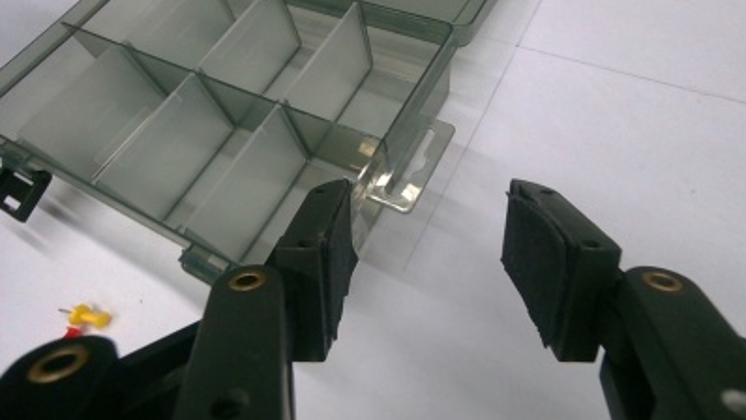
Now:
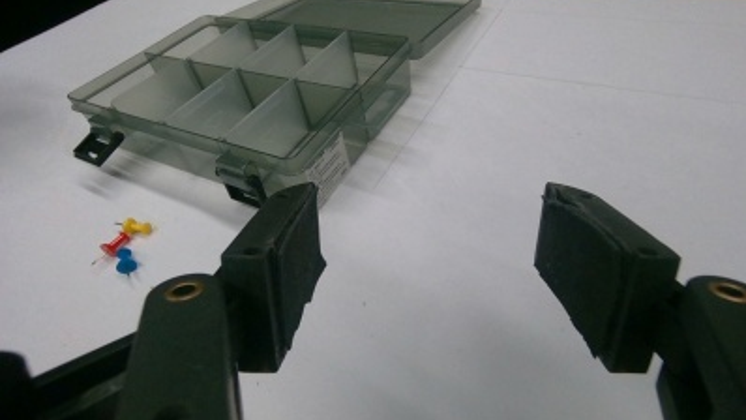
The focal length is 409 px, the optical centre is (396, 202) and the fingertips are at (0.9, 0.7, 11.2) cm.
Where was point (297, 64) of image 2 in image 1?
[288, 53]
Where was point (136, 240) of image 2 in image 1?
[90, 332]
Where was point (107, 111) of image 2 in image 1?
[16, 146]
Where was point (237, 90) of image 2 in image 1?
[204, 100]
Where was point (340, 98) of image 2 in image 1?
[354, 141]
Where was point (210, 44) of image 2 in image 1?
[158, 5]
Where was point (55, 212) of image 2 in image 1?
out of view
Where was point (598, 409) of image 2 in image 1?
out of view
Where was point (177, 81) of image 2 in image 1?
[123, 75]
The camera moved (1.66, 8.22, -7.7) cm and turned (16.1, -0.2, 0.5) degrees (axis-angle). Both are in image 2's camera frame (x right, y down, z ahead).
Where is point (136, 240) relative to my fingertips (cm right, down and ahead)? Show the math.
Match in image 1: (90, 332)
Lens distortion: small
With the camera's turn undone = (90, 332) rotated by (-16.1, 0.2, -0.5) degrees = (49, 478)
Disparity in y = 478 - 240 = 238 px
Pixels from centre = 478 - 202 = 276 px
Depth = (focal length * move down - pixels from centre * move ahead) / disparity = (409 * 8.22 - 276 * (-7.7)) / 238 = (3361.98 - (-2125.2)) / 238 = 5487.18 / 238 = 23.1 cm
Right of the camera = (x - centre x) * depth / focal length = (136 - 396) * 23.1 / 409 = -14.7 cm
Down from the camera = (y - centre y) * depth / focal length = (240 - 202) * 23.1 / 409 = 2.1 cm
From the fingertips = (right, down, depth) - fingertips = (-14.7, 2.1, 23.1) - (0.9, 0.7, 11.2) = (-15.6, 1.4, 11.9) cm
Between the fingers? no
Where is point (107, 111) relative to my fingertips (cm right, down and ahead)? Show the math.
Match in image 1: (16, 146)
Lens distortion: small
With the camera's turn undone = (16, 146) rotated by (-16.1, 0.2, -0.5) degrees = (18, 265)
Disparity in y = 265 - 111 = 154 px
Pixels from centre = 265 - 202 = 63 px
Depth = (focal length * move down - pixels from centre * move ahead) / disparity = (409 * 8.22 - 63 * (-7.7)) / 154 = (3361.98 - (-485.1)) / 154 = 3847.08 / 154 = 25.0 cm
Right of the camera ≈ -17.9 cm
Down from the camera ≈ -5.6 cm
From the fingertips = (right, down, depth) - fingertips = (-17.9, -5.6, 25.0) - (0.9, 0.7, 11.2) = (-18.8, -6.3, 13.8) cm
Between the fingers? no
